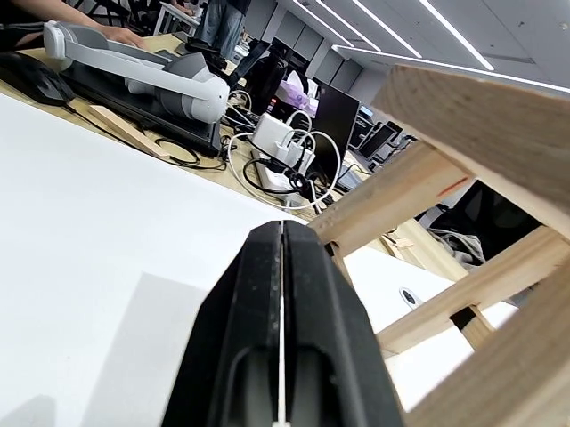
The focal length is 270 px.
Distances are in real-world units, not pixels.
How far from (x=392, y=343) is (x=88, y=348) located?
245mm

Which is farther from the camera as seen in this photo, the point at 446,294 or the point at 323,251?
the point at 446,294

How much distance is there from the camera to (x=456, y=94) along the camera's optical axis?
10.6cm

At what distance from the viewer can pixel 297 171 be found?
565 millimetres

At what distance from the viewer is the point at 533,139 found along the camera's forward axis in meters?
0.080

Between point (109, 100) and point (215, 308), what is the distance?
0.491 m

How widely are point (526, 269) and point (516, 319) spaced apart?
126 millimetres

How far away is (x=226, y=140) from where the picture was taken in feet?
2.006

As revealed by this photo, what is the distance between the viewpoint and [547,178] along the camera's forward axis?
7.5 centimetres

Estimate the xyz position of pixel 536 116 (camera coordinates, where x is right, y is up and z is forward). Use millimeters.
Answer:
(77, 31, 81)

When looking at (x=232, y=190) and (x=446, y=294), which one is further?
(x=232, y=190)

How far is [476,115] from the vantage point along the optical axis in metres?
0.097

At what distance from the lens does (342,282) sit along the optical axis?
0.067 metres

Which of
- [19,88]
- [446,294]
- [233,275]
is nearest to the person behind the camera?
[233,275]

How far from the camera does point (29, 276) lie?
0.187m

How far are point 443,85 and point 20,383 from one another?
0.839 ft

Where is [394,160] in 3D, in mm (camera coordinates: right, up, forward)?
(60, 32, 144)

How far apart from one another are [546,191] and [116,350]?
0.234 meters

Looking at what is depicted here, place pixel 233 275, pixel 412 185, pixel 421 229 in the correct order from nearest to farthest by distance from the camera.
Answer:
pixel 233 275 → pixel 412 185 → pixel 421 229

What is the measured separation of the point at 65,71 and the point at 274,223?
0.515 metres

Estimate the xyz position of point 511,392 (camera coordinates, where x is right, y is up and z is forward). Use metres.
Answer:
(0.069, -0.052, 0.081)

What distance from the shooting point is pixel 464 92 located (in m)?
0.103
